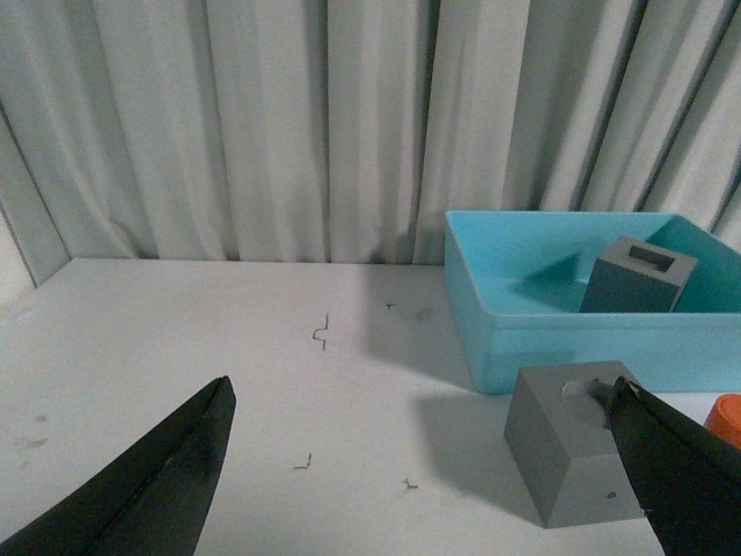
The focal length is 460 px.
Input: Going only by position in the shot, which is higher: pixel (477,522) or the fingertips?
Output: The fingertips
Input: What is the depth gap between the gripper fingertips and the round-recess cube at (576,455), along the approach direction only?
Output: Around 125 millimeters
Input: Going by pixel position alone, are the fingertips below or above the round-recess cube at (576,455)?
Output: Above
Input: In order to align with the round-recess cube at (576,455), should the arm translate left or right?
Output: Right
